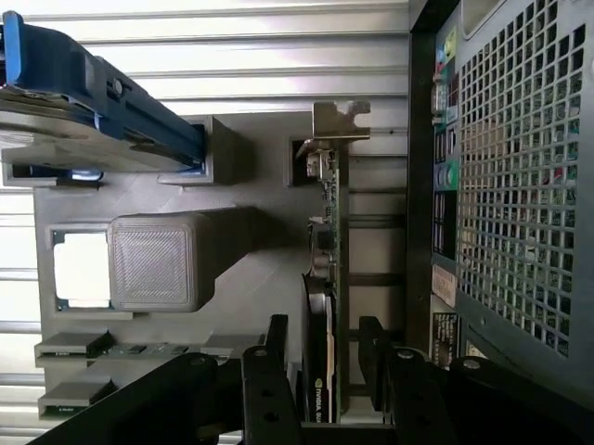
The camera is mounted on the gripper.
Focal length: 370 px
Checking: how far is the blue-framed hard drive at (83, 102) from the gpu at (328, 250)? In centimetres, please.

11.9 cm

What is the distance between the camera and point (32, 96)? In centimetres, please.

10.1 cm

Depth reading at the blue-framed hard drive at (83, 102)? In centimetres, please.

10.5 cm

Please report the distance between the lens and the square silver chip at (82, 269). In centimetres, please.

24.5 cm

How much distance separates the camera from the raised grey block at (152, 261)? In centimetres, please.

10.9 cm

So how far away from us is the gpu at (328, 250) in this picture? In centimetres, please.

18.1 cm

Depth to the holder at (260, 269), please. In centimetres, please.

25.8 cm

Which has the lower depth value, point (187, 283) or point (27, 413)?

Point (187, 283)

